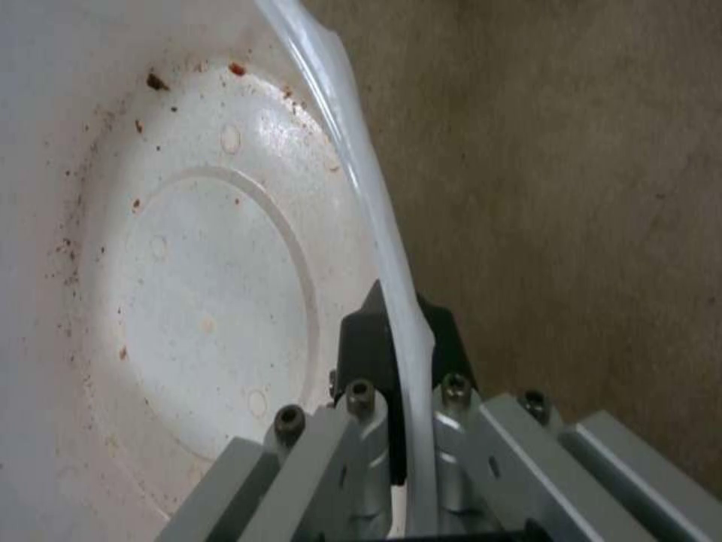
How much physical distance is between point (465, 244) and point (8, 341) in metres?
0.687

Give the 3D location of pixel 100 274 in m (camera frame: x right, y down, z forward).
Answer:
(-0.153, 0.000, 0.211)

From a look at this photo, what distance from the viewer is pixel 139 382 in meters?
0.217

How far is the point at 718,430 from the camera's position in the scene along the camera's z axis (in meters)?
0.617

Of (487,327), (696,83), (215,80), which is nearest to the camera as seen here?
(215,80)

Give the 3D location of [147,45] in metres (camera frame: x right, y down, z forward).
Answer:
(-0.103, -0.083, 0.174)

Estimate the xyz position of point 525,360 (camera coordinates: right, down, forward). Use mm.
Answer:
(335, 133, 742)

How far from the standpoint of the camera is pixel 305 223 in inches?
7.55

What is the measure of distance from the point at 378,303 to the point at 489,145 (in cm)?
63.1

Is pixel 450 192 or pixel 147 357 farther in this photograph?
pixel 450 192

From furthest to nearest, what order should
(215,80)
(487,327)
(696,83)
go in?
1. (487,327)
2. (696,83)
3. (215,80)

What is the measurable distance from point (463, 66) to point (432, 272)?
1.019 ft

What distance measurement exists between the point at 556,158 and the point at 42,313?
710 millimetres

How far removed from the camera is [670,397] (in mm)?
639

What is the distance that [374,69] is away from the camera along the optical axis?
737 millimetres

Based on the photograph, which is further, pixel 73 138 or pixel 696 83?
pixel 696 83

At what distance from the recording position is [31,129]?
176 mm

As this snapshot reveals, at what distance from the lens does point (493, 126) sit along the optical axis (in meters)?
0.675

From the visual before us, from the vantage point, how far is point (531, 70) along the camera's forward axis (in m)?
0.633

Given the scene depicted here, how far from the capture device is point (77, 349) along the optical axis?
0.688 ft

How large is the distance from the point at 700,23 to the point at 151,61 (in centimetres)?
73.2

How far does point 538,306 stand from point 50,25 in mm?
745

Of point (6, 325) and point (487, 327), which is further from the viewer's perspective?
point (487, 327)
